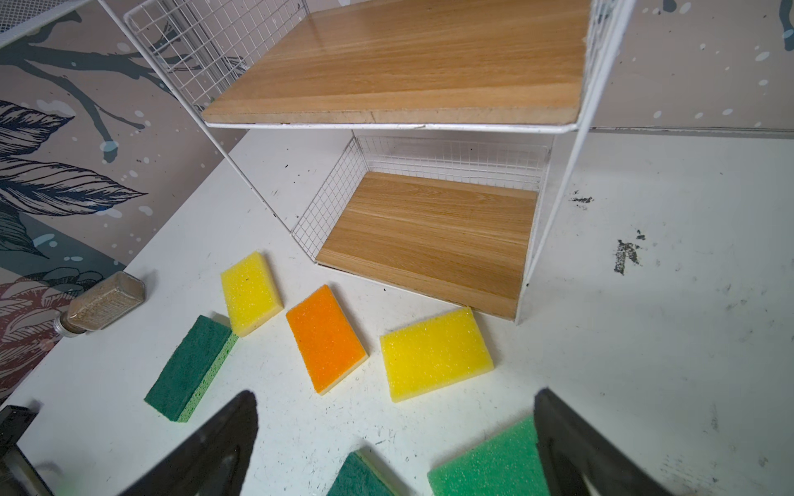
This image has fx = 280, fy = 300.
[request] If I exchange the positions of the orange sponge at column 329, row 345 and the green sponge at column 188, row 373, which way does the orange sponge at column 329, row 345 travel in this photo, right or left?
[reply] left
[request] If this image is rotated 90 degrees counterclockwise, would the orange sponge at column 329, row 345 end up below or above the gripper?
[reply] below
